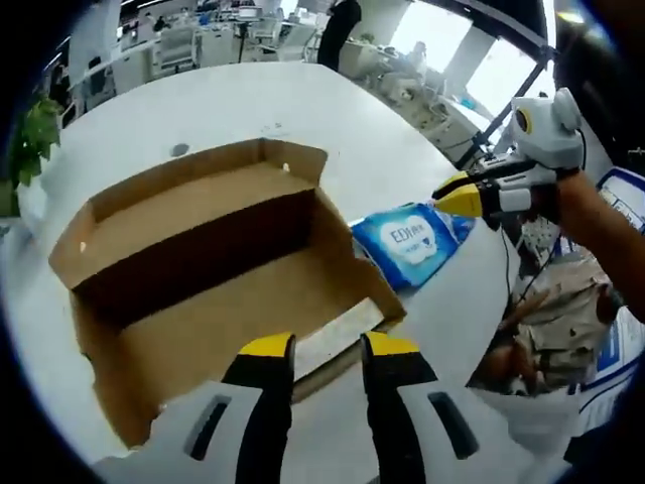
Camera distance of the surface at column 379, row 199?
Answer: Roughly 36.9 cm.
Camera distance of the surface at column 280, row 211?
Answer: Roughly 20.7 cm.
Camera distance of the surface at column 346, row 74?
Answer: Roughly 296.8 cm.
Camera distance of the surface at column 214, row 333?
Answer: Roughly 18.7 cm.
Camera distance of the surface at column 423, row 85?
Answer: Roughly 249.4 cm.
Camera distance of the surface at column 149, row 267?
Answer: Roughly 14.3 cm.
